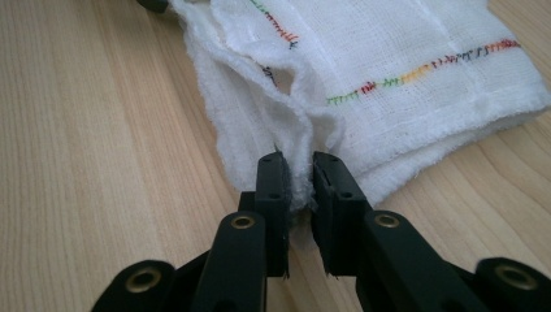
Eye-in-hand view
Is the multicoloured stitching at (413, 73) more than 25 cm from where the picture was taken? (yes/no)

no

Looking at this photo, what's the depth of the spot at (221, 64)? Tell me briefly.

About 11.1 cm from the camera.

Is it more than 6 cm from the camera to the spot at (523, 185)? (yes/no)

yes

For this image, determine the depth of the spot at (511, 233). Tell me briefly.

The spot at (511, 233) sits about 11.5 cm away.

